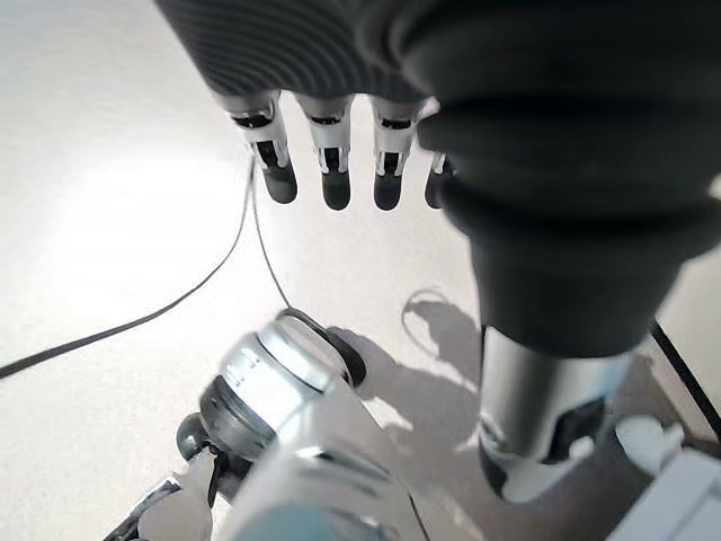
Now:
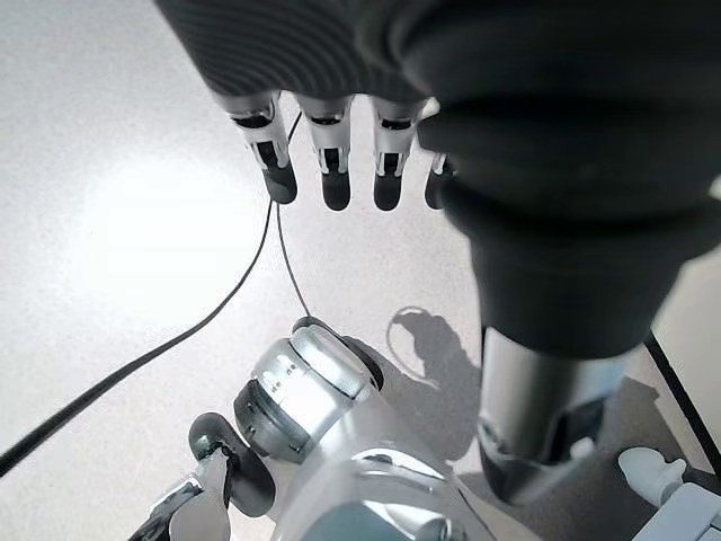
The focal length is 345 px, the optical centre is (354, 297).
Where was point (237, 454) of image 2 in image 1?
[225, 452]
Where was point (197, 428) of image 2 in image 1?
[184, 428]
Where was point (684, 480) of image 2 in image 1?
[682, 445]
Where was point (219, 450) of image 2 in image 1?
[206, 449]
